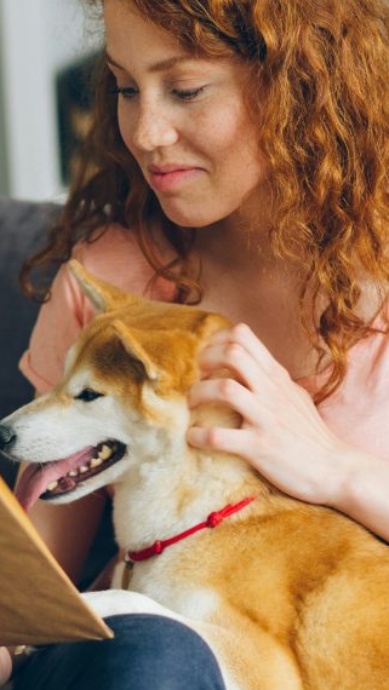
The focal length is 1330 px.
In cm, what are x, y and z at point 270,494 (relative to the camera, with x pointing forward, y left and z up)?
(131, -8, -15)

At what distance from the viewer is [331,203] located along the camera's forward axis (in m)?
1.39

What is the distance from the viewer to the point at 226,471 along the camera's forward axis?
4.34 feet

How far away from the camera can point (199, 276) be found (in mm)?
1524

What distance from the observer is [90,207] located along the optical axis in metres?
1.61

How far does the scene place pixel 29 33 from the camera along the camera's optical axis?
2.56 metres

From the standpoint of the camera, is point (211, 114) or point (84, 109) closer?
point (211, 114)

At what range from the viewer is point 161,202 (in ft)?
4.58

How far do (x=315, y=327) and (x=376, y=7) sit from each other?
13.8 inches

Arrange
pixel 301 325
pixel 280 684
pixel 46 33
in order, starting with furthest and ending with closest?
pixel 46 33, pixel 301 325, pixel 280 684

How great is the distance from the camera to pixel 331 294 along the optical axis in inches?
54.5

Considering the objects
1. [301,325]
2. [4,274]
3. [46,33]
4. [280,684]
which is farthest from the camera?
[46,33]

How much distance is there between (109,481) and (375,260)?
0.35 m

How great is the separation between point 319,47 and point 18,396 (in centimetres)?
64

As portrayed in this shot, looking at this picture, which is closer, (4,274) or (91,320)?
(91,320)

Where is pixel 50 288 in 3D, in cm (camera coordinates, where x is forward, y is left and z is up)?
(163, 18, 7)

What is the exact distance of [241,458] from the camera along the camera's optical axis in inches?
51.9

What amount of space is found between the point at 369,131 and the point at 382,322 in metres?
0.20

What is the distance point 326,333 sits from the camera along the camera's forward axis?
139 centimetres

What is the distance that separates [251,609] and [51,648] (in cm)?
19

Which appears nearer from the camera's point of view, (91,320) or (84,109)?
(91,320)

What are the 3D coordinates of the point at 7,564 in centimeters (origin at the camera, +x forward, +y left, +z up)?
(103, 14, -17)

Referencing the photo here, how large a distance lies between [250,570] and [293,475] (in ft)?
0.33
